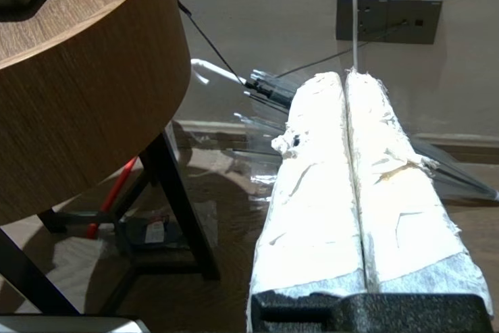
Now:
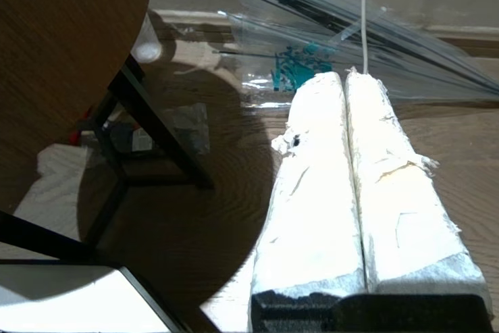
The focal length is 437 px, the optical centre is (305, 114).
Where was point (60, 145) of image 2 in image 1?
[77, 238]
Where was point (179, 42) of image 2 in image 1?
[195, 149]
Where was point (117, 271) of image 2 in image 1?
[132, 323]
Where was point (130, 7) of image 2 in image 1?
[177, 83]
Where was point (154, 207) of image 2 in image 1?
[160, 296]
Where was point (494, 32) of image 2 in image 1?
[473, 138]
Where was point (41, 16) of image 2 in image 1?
[123, 72]
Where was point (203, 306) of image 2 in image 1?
out of view
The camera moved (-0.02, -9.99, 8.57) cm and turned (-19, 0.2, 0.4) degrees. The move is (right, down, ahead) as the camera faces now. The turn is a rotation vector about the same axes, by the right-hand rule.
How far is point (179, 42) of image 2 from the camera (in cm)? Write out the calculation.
Same point in image 1: (195, 149)
Lens distortion: small
Corrected for the turn = (195, 149) rotated by (19, -0.2, -0.4) degrees = (190, 2)
Disparity in y = 2 - 42 = -40 px
Pixels from centre = 2 - 114 = -112 px
Depth = (focal length * move down - pixels from centre * move ahead) / disparity = (437 * (-9.99) - (-112) * 8.57) / (-40) = (-4365.63 - (-959.84)) / (-40) = -3405.79 / (-40) = 85.1 cm
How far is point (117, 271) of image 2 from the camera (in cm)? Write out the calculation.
Same point in image 1: (132, 323)
Lens distortion: small
Corrected for the turn = (132, 323) rotated by (19, -0.2, -0.4) degrees = (147, 165)
Disparity in y = 165 - 271 = -106 px
Pixels from centre = 165 - 114 = 51 px
Depth = (focal length * move down - pixels from centre * move ahead) / disparity = (437 * (-9.99) - 51 * 8.57) / (-106) = (-4365.63 - 437.07) / (-106) = -4802.7 / (-106) = 45.3 cm
